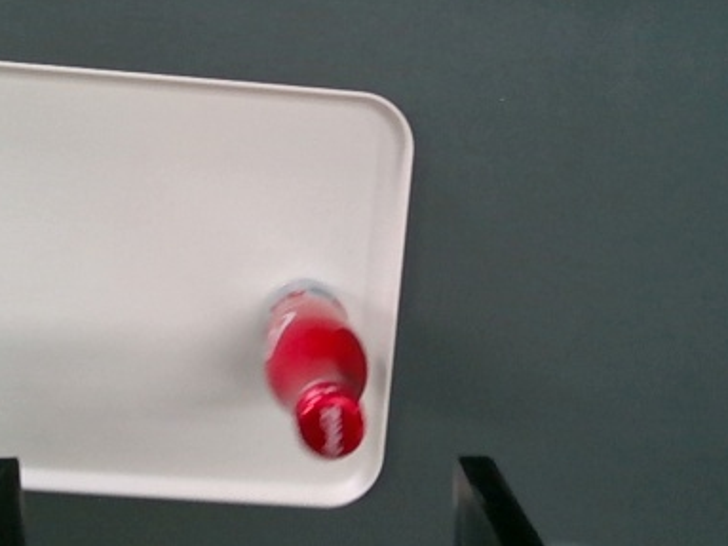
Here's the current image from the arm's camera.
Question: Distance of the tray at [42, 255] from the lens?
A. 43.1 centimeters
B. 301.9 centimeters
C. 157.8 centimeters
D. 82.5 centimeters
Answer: A

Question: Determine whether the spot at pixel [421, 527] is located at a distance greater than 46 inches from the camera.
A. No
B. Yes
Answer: A

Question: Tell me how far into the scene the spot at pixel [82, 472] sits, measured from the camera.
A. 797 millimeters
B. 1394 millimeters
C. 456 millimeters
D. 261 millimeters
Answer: C

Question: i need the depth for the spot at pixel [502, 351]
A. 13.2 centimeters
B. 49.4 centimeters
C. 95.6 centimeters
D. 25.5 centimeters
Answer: B

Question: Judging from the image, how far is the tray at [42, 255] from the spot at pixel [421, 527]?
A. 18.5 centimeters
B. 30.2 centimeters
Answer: B

